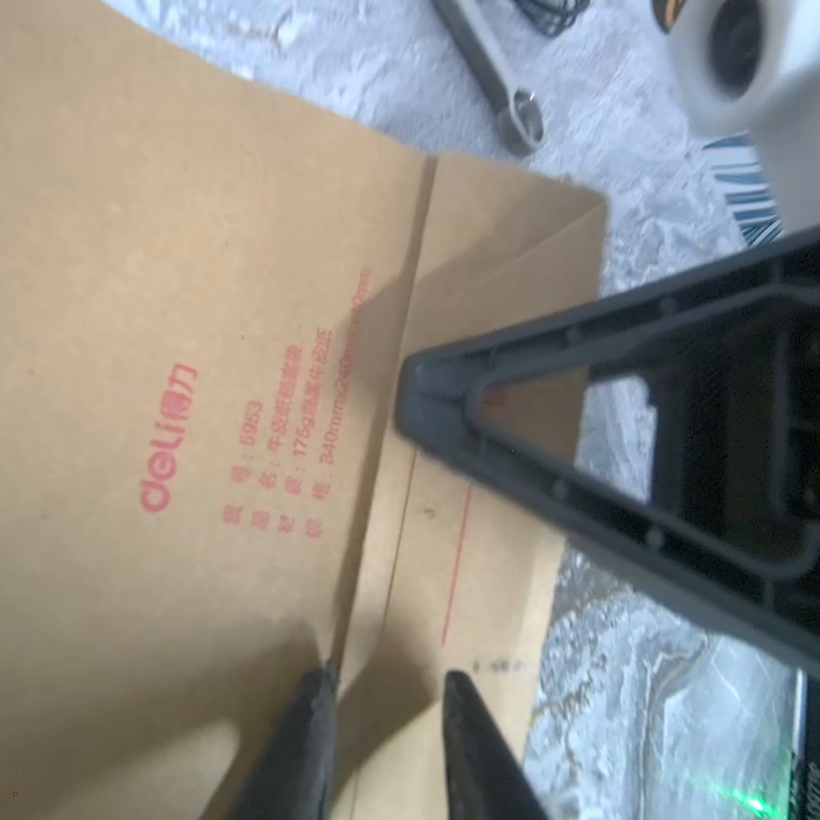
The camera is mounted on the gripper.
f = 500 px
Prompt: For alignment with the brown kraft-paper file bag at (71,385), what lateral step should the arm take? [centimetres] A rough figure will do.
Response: Left: 5 centimetres

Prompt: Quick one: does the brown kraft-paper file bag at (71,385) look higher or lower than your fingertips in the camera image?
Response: Higher

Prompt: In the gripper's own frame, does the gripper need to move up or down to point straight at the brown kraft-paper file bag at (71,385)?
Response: Up

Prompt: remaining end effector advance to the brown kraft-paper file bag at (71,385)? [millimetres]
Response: About 11 millimetres

